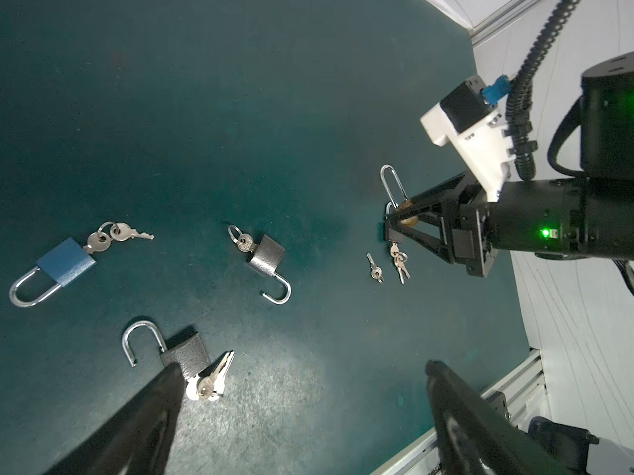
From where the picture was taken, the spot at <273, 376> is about 27.0 cm away.
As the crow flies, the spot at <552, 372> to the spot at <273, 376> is 68.2 cm.
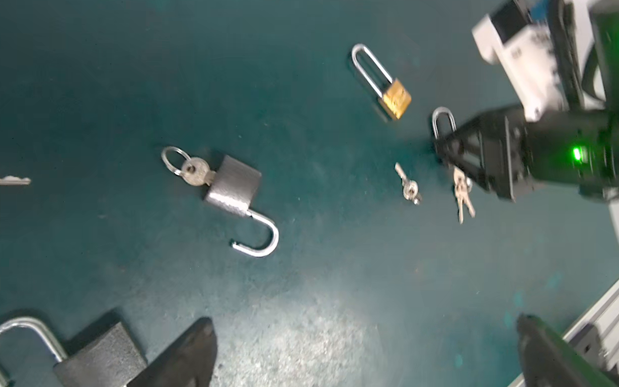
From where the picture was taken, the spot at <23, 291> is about 20.8 cm away.
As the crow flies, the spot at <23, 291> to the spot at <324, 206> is 17.7 cm.
